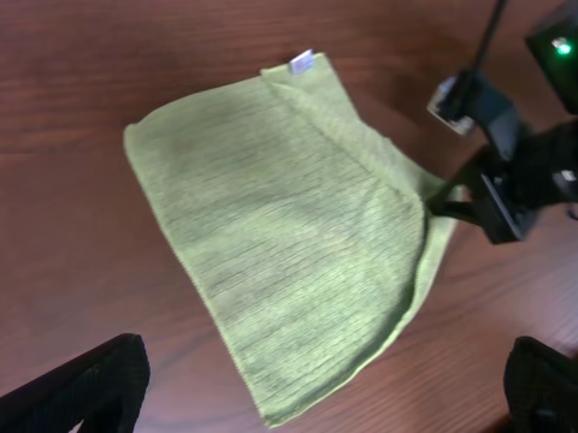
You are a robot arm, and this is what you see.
1. How far apart are the fingertips and the green cloth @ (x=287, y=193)?
28.2 cm.
